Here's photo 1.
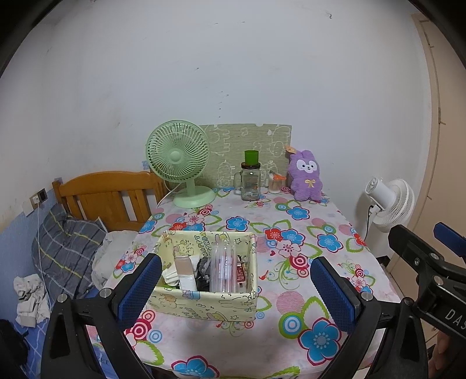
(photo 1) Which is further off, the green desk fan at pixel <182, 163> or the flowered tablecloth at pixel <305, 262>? The green desk fan sits farther back.
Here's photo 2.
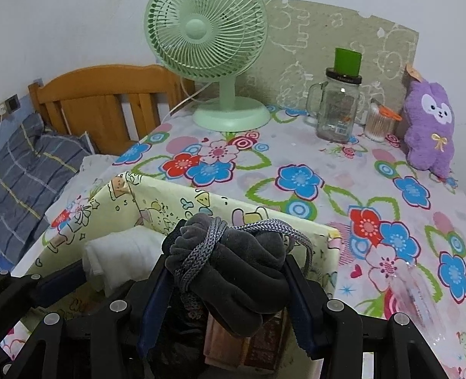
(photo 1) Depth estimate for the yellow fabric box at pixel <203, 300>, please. Estimated at 9.5 in.
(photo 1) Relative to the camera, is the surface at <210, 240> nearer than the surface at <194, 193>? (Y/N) Y
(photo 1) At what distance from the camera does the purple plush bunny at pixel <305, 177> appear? Approximately 26.3 in.
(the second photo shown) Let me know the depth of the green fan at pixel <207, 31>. 12.0 in from the camera.
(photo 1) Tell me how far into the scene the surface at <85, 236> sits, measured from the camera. Roughly 28.1 in from the viewpoint.
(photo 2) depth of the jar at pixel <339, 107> 15.4 in, roughly.
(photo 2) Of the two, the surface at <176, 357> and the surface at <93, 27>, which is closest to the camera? Going with the surface at <176, 357>.
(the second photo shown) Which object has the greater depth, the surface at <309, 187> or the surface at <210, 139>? The surface at <210, 139>, it's more distant.
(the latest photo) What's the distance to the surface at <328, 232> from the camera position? Approximately 6.0 in.
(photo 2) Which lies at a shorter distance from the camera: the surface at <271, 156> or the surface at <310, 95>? The surface at <271, 156>, I think.
